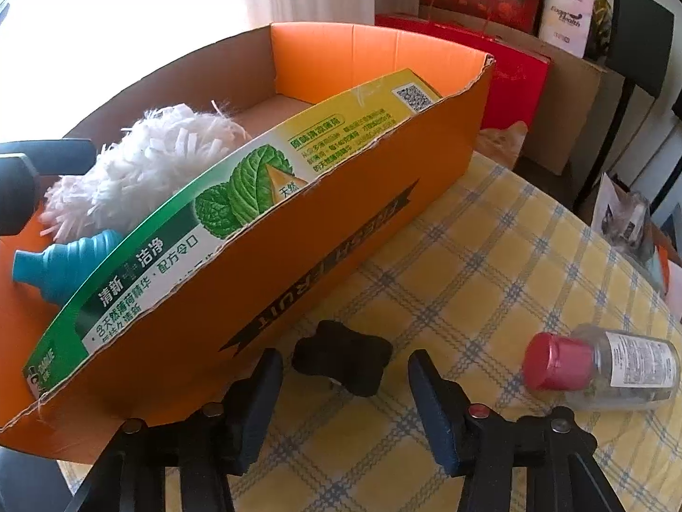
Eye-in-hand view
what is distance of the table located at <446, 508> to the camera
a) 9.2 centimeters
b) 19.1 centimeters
a) 9.2 centimeters
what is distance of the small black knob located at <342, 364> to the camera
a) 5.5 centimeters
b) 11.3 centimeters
b) 11.3 centimeters
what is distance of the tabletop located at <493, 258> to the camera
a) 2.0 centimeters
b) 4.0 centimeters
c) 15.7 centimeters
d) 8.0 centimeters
c) 15.7 centimeters
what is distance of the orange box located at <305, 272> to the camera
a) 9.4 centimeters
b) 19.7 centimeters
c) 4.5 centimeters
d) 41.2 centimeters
a) 9.4 centimeters
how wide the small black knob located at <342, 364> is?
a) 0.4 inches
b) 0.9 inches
b) 0.9 inches
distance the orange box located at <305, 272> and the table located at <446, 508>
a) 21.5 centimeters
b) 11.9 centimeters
b) 11.9 centimeters
